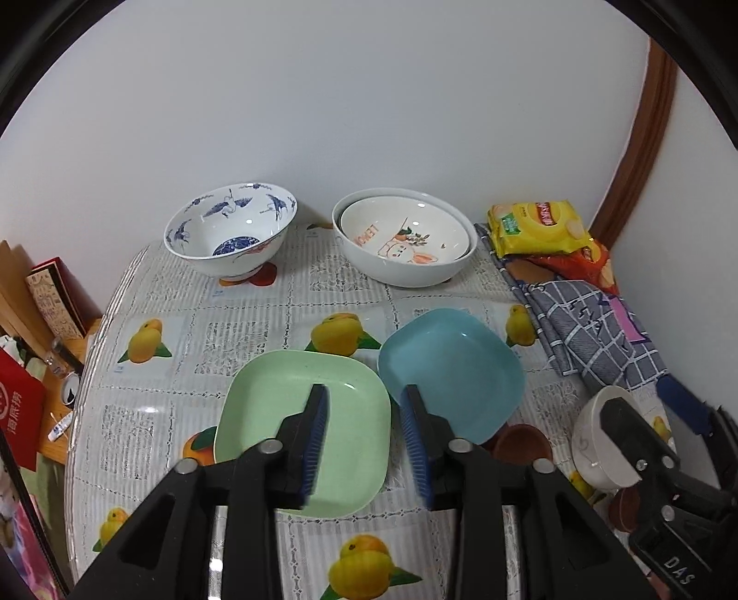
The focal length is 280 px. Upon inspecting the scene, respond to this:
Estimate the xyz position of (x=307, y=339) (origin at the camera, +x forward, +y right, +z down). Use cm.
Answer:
(29.7, -6.0, 2.0)

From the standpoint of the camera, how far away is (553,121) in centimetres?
32.2

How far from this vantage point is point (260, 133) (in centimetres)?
31.8

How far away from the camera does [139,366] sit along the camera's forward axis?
0.831ft

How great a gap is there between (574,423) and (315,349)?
0.32 metres

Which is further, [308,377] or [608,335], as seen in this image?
[608,335]

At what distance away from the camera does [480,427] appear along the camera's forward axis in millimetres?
242

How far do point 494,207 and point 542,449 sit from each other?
39.0cm

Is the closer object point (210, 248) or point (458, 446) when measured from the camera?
point (458, 446)

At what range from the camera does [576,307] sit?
0.33m

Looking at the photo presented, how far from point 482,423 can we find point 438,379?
0.07 meters

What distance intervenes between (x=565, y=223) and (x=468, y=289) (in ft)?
0.70

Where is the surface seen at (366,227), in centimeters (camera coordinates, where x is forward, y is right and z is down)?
(41.0, 0.2, -14.0)

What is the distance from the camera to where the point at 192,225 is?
335 mm

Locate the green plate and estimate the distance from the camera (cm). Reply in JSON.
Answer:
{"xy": [277, 406], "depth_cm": 24.4}

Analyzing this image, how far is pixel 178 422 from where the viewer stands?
0.741 feet

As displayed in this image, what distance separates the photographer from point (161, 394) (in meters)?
0.24

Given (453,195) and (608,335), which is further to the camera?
(453,195)
